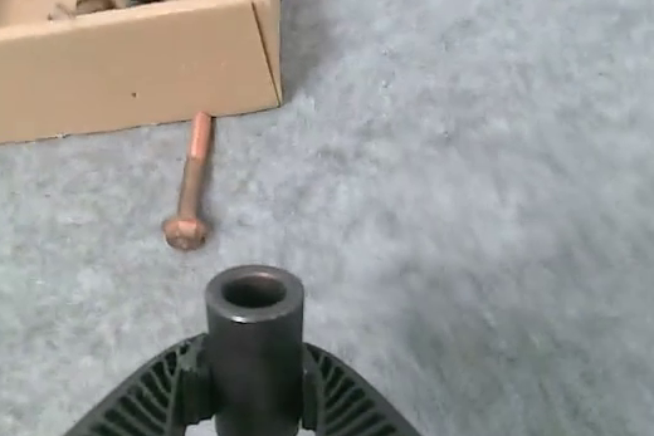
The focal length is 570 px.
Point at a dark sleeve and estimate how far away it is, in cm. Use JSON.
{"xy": [253, 351], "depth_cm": 11.3}
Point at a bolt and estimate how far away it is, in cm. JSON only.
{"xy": [186, 186], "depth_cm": 26.2}
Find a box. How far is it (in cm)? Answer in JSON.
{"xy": [64, 65], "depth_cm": 25.5}
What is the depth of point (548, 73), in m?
0.268
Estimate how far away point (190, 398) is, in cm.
11.8
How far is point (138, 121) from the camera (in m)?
0.291
